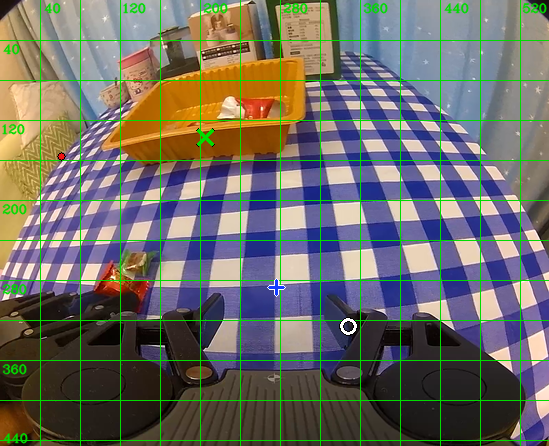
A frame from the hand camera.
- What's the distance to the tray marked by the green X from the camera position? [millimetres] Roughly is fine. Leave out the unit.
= 272
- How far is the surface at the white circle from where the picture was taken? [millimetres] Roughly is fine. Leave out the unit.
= 91
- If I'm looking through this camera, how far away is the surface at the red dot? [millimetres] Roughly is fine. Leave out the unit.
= 851
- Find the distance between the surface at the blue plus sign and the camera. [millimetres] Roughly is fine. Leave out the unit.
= 199
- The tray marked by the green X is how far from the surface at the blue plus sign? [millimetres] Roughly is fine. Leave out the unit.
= 188
